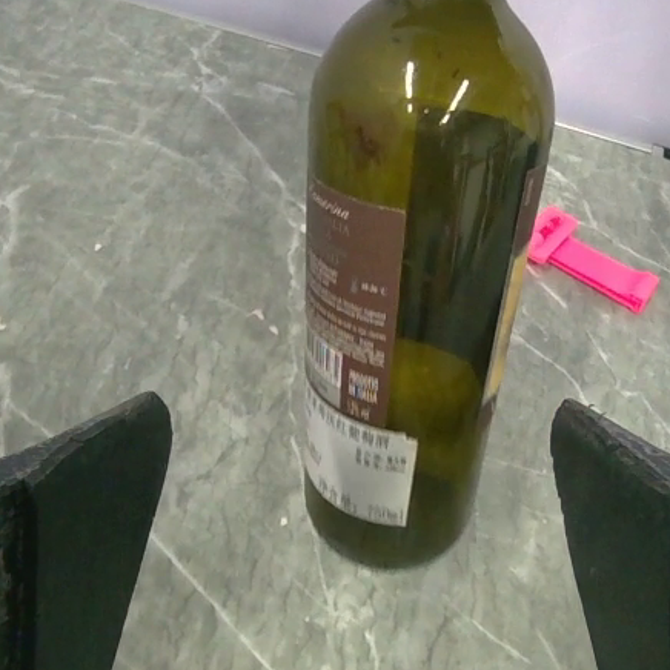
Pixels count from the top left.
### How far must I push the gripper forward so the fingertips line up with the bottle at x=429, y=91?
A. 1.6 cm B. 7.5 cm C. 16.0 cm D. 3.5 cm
B

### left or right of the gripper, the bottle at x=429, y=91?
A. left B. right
B

